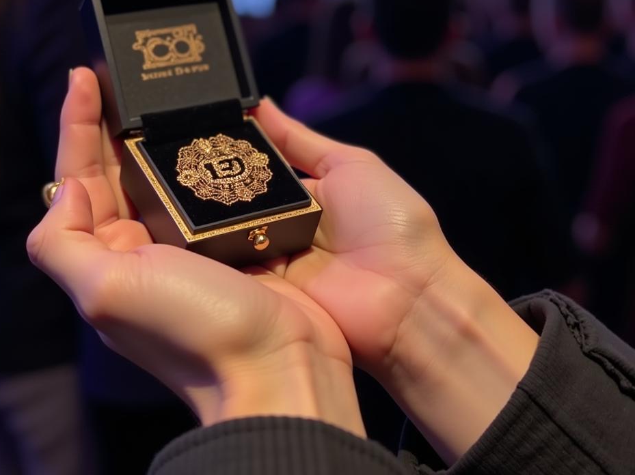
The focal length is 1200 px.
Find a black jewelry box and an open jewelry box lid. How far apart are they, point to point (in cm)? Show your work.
Black jewelry box: pixel (193, 121), depth ≈ 46.3 cm
Open jewelry box lid: pixel (165, 47), depth ≈ 48.0 cm
Difference across the image ≈ 3.2 cm
Depth difference = 48.0 - 46.3 = 1.7 cm
Distance = √(difference across the image² + depth difference²) = √(3.2² + 1.7²) = 3.6 cm
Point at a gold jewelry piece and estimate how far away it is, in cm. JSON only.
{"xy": [223, 170], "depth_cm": 44.7}
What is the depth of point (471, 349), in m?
0.416
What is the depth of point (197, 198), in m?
0.435
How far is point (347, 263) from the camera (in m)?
0.443
